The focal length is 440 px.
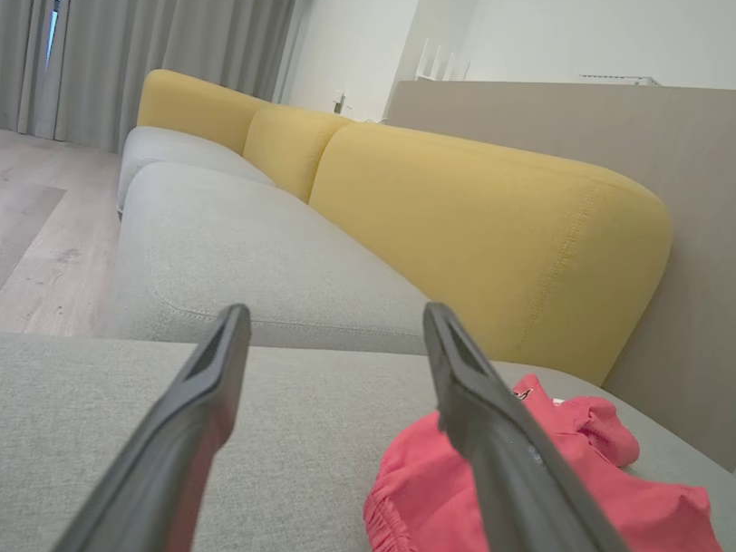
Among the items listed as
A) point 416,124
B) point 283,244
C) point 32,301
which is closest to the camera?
point 283,244

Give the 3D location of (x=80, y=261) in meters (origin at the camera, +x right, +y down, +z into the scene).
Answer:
(-0.879, -0.045, 1.281)

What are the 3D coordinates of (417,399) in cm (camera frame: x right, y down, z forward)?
(4.6, 11.6, 42.0)

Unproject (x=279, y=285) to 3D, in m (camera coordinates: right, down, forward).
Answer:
(-0.132, 0.014, 0.652)

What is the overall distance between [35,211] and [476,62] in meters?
1.825

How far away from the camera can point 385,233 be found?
117.0 centimetres

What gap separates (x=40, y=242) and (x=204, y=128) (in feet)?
4.564

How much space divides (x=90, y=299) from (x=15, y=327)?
0.731ft

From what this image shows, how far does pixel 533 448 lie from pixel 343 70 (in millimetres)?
2503

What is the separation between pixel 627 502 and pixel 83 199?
84.62 inches

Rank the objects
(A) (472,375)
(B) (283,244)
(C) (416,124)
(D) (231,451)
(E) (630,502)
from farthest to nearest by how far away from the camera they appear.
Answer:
(C) (416,124)
(B) (283,244)
(E) (630,502)
(D) (231,451)
(A) (472,375)

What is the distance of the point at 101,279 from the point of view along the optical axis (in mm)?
1215

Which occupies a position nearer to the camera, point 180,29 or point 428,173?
point 428,173

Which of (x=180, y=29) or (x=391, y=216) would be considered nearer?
(x=391, y=216)

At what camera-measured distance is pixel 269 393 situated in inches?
13.69

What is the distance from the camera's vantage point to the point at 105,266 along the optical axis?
4.266 feet

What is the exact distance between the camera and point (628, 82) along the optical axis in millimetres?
1131

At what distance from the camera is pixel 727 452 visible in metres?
0.878

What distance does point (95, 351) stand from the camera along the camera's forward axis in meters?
0.333

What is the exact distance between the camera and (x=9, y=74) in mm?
2601

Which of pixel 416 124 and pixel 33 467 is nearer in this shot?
pixel 33 467

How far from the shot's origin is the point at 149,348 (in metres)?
0.362

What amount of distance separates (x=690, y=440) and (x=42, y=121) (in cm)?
362.7
